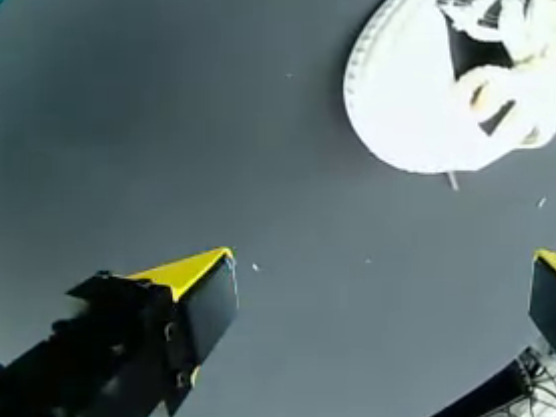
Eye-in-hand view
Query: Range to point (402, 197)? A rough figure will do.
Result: Approx. 246 mm
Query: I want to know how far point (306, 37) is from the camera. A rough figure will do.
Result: Approx. 206 mm
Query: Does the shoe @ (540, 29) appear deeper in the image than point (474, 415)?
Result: No
